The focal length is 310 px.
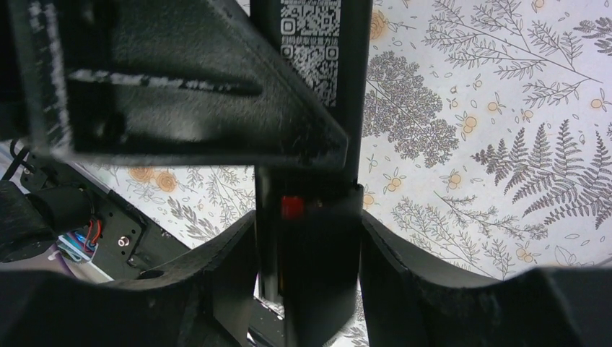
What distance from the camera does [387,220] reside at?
35.3cm

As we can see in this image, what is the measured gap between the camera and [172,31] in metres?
0.087

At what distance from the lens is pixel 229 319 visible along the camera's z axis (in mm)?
91

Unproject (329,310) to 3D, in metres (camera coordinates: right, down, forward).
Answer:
(0.008, 0.053, 0.125)

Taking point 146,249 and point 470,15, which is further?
point 146,249

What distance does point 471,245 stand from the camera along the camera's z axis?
0.339 m

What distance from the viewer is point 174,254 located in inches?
16.78

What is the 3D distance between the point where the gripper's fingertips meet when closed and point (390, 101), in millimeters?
220

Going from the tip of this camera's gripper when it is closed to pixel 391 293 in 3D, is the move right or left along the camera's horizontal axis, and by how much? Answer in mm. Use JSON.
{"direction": "right", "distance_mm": 23}

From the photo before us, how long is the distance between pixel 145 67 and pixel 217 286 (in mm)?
64

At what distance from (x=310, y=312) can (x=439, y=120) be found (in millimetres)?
265

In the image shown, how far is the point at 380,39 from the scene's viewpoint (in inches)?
12.49

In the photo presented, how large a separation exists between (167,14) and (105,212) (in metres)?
0.430

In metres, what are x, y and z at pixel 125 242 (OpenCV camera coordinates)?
(-0.253, 0.091, 0.429)

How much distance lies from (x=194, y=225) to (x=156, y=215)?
5.7 centimetres

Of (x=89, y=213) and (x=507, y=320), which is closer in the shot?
(x=507, y=320)

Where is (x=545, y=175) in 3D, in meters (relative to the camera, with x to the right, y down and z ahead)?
(0.237, -0.002, 0.310)

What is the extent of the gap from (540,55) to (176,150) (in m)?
0.340

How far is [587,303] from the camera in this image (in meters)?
0.031

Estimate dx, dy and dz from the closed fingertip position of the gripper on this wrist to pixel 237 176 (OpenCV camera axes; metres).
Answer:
(-0.087, -0.019, 0.233)

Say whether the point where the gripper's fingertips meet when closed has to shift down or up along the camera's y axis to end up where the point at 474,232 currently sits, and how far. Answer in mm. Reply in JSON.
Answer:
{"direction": "down", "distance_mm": 41}

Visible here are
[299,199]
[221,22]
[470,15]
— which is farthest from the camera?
[470,15]

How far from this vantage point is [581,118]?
293 millimetres

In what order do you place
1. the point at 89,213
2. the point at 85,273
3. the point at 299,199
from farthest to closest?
the point at 85,273
the point at 89,213
the point at 299,199

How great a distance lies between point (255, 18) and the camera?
9.9cm

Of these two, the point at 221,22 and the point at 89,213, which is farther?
the point at 89,213

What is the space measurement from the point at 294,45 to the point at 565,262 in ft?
1.231
